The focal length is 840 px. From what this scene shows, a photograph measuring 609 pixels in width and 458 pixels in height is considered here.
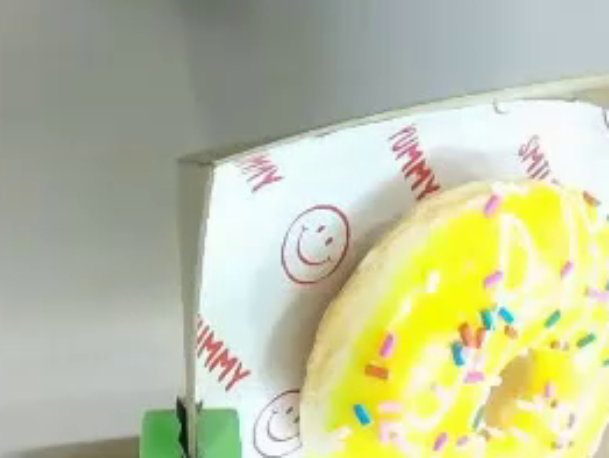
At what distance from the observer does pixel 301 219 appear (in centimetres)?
15.9

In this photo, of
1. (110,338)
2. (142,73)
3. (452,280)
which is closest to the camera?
(452,280)

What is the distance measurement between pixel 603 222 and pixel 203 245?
9.2cm

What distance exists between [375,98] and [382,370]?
196 millimetres

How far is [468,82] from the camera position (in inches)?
13.63

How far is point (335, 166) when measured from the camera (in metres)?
0.16

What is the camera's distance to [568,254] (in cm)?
17.7

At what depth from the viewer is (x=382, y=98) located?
0.34 m

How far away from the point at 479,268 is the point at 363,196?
0.090ft

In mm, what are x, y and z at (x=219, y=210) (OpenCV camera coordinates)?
(-15, -3, 151)

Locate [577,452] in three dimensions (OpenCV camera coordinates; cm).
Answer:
(6.8, 5.5, 19.6)

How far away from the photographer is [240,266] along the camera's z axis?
157 millimetres

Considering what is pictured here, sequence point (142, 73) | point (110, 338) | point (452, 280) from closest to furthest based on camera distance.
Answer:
point (452, 280), point (142, 73), point (110, 338)

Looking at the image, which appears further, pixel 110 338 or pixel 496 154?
pixel 110 338

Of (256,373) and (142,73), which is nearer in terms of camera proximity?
(256,373)

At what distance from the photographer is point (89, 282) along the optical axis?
339 millimetres

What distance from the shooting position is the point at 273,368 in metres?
0.17

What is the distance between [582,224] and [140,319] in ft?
0.72

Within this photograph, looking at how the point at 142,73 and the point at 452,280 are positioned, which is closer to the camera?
the point at 452,280

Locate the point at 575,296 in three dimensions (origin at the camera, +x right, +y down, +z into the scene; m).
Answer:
(0.060, 0.015, 0.181)

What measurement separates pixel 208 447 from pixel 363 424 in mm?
45

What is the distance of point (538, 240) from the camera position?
173 mm

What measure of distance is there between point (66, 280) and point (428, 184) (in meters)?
0.21
